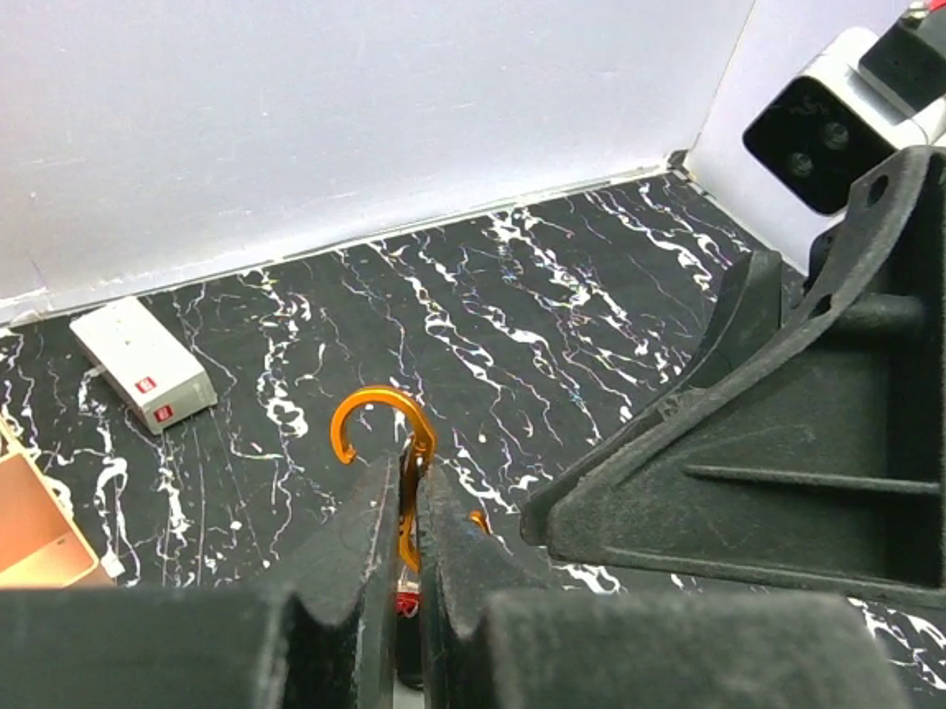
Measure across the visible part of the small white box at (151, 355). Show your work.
Actual size ≈ 5.6 cm
Endpoints: (113, 387), (173, 338)
Apparent size = sqrt((173 - 113)^2 + (387 - 338)^2) = 77 px
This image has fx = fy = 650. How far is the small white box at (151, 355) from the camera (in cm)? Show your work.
Distance = focal length * actual size / apparent size = 650 * 5.6 / 77 = 47.3 cm
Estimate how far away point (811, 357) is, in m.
0.150
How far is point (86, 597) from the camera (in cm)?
3.4
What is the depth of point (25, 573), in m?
0.395
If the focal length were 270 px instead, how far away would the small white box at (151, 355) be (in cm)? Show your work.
Distance = focal length * actual size / apparent size = 270 * 5.6 / 77 = 19.6 cm
